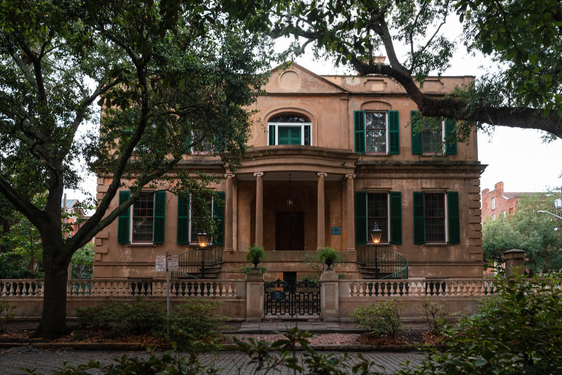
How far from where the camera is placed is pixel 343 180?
2122 cm

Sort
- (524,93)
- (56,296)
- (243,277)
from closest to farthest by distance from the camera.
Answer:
(524,93), (56,296), (243,277)

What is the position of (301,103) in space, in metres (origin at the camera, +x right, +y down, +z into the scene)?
(0.97, -3.88, 22.21)

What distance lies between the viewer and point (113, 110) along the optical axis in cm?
1358

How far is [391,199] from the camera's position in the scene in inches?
845

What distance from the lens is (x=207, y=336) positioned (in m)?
10.7

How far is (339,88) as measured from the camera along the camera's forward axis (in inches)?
868

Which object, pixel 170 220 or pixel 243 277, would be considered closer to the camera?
pixel 243 277

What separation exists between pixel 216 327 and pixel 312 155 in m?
9.48

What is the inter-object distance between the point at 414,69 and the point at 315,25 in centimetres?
960

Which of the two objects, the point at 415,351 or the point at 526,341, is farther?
the point at 415,351

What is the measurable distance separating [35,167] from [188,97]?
4.26 meters

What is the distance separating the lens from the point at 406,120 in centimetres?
2230

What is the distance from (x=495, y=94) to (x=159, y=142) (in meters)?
9.97

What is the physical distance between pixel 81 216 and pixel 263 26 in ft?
80.5

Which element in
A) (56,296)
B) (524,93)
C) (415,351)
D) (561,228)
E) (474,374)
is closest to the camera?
(474,374)

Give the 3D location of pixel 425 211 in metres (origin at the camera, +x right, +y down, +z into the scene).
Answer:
(6.63, 1.08, 21.76)

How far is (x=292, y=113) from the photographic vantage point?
2231 centimetres

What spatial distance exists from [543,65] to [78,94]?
12.7 meters

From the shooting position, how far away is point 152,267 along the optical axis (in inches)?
827

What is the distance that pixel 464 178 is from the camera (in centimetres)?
2175

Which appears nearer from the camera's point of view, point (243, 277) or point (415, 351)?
point (415, 351)

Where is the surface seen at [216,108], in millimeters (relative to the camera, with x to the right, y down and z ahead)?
(-1724, -2095, 12813)
